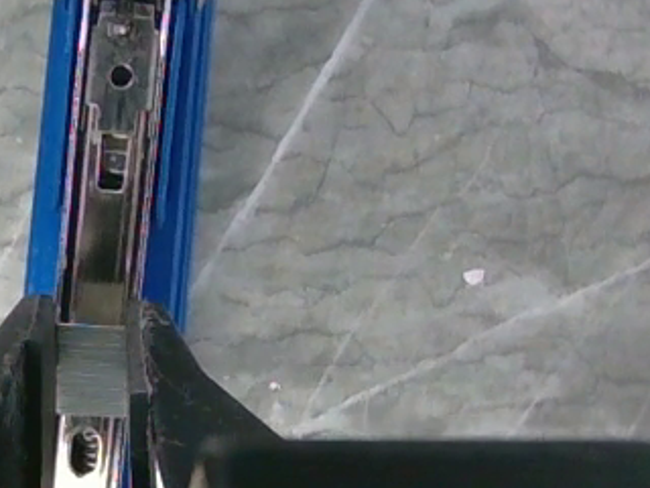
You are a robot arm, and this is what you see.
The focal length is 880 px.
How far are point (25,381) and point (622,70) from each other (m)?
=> 0.142 m
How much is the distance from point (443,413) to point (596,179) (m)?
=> 0.059 m
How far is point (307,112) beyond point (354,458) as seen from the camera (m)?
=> 0.150 m
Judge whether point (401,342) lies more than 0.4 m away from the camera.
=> no
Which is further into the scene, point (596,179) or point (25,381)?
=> point (596,179)
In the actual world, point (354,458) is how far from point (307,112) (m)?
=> 0.155 m
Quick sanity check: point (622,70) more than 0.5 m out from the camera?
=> no
